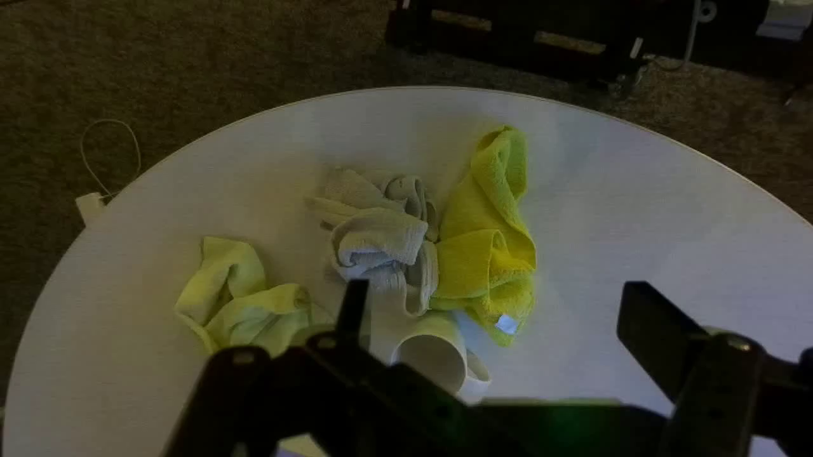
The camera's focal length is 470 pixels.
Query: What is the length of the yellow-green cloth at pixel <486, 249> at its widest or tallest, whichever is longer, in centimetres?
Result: ~22.0 centimetres
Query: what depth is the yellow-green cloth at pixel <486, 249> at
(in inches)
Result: ~19.4 inches
